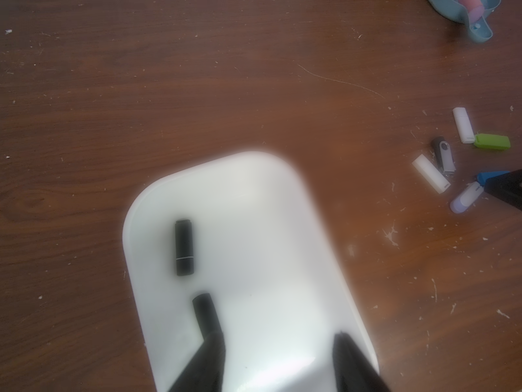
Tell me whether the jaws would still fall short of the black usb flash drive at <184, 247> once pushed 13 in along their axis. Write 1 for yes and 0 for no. 0
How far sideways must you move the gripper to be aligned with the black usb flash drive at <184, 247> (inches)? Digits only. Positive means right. -4.1
